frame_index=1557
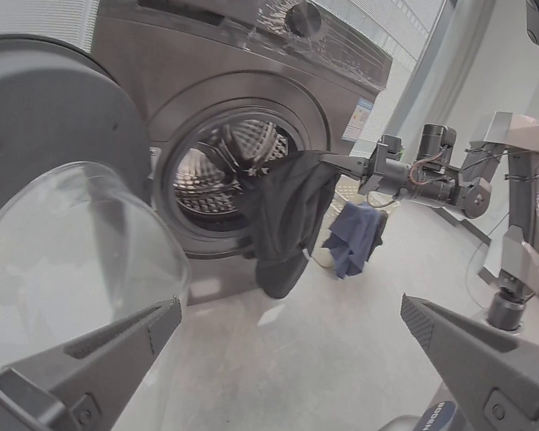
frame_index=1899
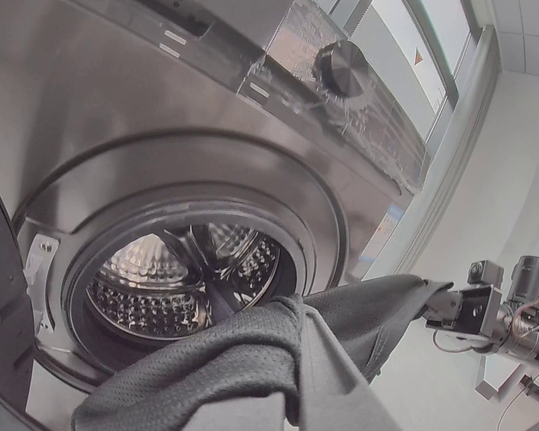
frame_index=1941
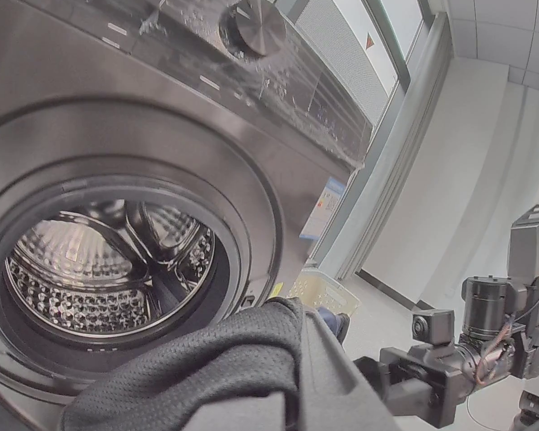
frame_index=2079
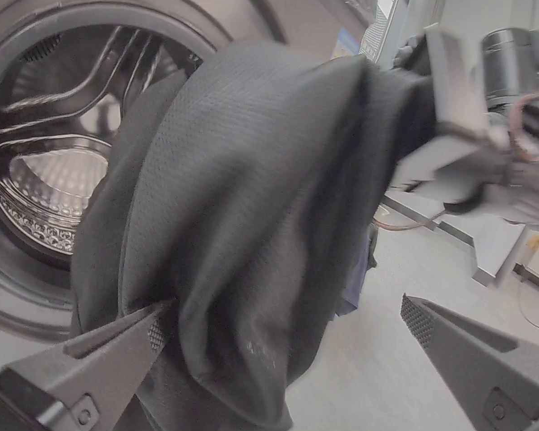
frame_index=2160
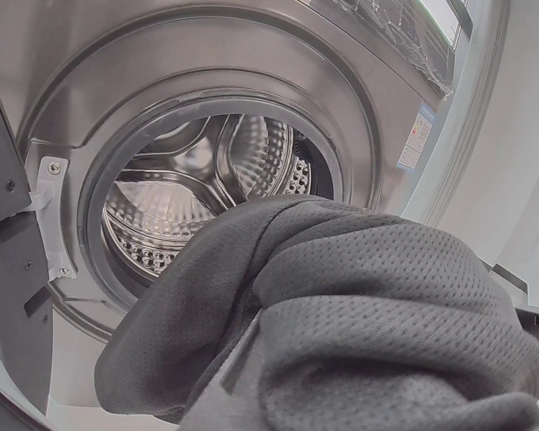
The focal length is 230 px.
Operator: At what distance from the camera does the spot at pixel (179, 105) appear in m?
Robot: 0.169
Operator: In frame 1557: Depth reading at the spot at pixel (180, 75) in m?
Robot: 0.285
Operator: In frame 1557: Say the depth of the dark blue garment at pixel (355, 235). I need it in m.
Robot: 0.842
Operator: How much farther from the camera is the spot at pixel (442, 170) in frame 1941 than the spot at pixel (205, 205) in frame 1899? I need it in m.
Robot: 1.704
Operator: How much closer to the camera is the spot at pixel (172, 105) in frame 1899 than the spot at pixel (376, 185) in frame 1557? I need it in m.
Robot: 0.173
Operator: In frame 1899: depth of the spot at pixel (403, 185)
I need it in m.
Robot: 0.344
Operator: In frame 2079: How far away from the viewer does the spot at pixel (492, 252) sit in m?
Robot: 1.218
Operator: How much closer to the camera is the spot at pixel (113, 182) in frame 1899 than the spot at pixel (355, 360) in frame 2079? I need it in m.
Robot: 0.442
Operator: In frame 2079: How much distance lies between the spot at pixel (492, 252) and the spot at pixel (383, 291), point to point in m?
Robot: 1.068
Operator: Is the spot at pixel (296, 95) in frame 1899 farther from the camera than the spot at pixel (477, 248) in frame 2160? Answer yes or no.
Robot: no
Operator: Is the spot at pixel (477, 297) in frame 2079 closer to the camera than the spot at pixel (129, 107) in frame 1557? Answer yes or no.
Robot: no
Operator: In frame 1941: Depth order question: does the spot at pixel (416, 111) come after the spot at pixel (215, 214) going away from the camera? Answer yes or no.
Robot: yes
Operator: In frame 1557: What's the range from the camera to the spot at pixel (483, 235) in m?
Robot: 1.860
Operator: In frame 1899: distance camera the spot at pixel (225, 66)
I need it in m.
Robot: 0.156
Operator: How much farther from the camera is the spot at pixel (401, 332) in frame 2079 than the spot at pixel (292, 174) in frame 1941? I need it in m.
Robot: 0.453
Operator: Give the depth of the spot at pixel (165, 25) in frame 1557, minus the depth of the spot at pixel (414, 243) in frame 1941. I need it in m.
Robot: -1.824
